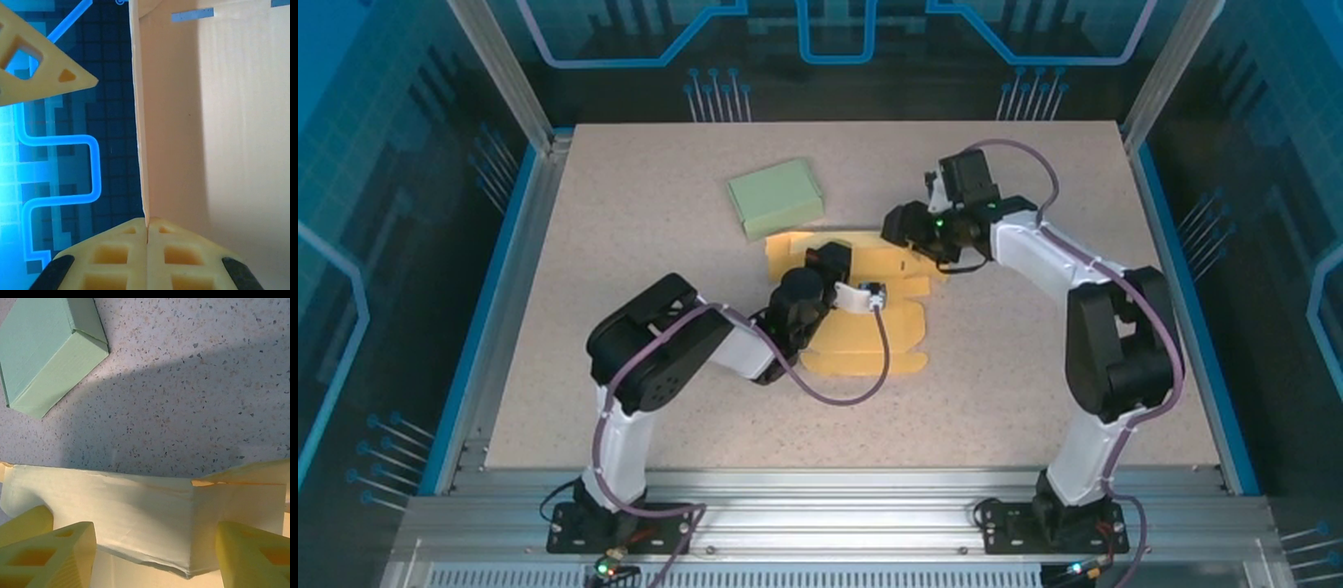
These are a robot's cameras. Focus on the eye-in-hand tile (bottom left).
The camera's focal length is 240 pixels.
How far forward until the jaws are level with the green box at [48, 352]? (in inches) 7
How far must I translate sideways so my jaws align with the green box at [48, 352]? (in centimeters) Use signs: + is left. +11
